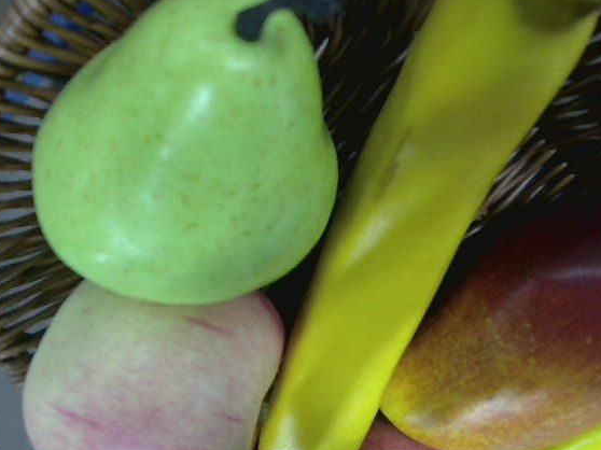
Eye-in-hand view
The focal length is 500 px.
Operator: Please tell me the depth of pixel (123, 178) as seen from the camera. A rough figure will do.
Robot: 11 cm
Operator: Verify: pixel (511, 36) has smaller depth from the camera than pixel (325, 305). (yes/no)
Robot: yes
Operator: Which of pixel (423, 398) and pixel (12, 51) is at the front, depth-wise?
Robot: pixel (12, 51)
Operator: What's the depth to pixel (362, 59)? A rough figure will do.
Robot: 16 cm
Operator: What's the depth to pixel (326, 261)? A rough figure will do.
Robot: 14 cm
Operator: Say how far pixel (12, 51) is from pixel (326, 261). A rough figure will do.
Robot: 10 cm
